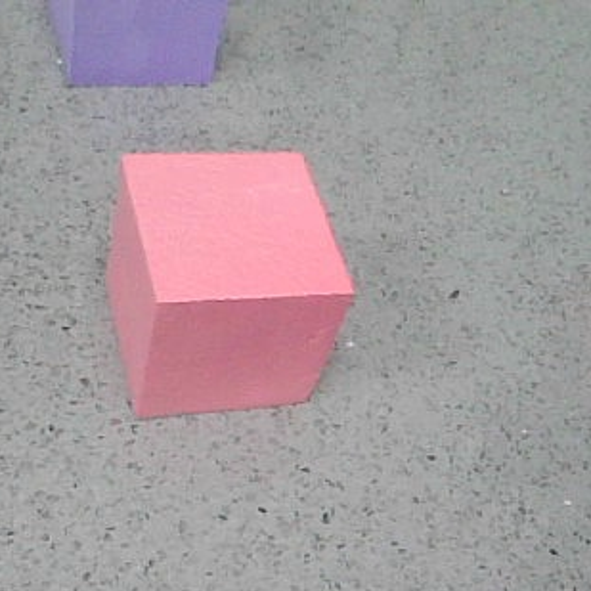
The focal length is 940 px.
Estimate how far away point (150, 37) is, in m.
0.376
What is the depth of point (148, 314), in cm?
26.9
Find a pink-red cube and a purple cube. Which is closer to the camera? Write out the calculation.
Pink-red cube: at (230, 285), depth ≈ 26.5 cm
Purple cube: at (119, 43), depth ≈ 37.3 cm
Depths: 26.5 < 37.3
Closer to the camera: pink-red cube
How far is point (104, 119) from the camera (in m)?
0.377
